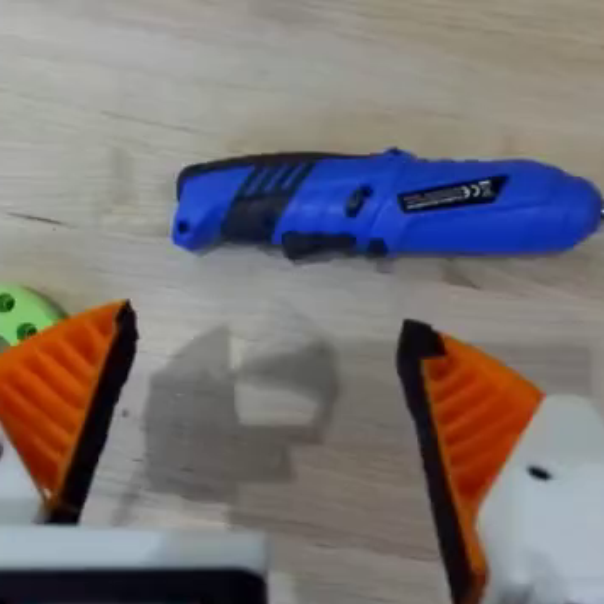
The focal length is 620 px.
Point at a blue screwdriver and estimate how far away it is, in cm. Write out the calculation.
Pixel: (385, 202)
Endpoints: (174, 208), (602, 199)
Apparent size = sqrt((602 - 174)**2 + (208 - 199)**2) = 428 px
True size ~ 19.8 cm
Distance = focal length * true size / apparent size = 620 * 19.8 / 428 = 28.7 cm
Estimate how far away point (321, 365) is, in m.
0.316
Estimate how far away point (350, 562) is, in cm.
30.0
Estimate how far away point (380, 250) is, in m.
0.296
